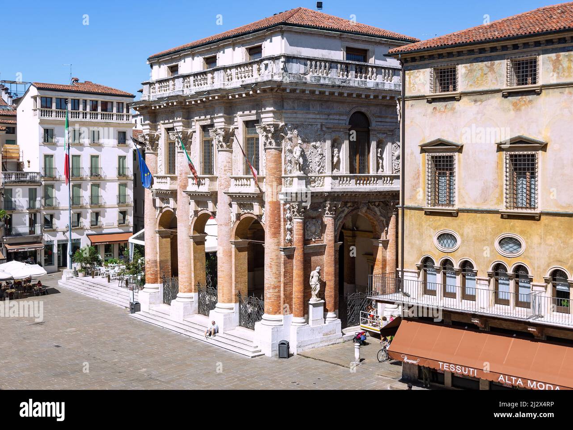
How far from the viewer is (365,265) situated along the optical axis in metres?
39.5

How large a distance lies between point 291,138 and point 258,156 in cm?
240

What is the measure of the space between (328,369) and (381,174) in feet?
36.3

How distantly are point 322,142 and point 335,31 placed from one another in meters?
5.79

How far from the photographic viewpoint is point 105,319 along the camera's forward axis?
131 feet

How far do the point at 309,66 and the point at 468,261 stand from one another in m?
13.5

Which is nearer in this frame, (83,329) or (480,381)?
(480,381)

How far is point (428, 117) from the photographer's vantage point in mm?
24686

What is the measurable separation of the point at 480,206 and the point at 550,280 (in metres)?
3.46

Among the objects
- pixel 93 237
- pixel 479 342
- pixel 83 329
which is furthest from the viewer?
pixel 93 237

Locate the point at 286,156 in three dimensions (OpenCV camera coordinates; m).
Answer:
(0.02, -2.87, 32.12)

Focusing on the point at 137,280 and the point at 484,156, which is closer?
the point at 484,156

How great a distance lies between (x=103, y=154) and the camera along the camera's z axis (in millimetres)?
60787

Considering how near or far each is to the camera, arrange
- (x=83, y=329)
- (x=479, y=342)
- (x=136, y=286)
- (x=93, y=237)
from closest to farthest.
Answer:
1. (x=479, y=342)
2. (x=83, y=329)
3. (x=136, y=286)
4. (x=93, y=237)

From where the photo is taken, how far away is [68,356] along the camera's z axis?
104 feet

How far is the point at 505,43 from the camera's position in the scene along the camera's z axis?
22279mm

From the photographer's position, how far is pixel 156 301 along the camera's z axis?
135 ft

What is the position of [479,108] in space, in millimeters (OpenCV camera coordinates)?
(6811, -3759, 23248)

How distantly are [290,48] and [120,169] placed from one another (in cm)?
3389

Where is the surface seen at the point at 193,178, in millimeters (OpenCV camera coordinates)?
(-5232, -2078, 37002)

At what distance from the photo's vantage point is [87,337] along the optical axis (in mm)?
35191

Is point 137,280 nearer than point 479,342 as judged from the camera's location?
No

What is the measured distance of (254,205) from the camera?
1310 inches
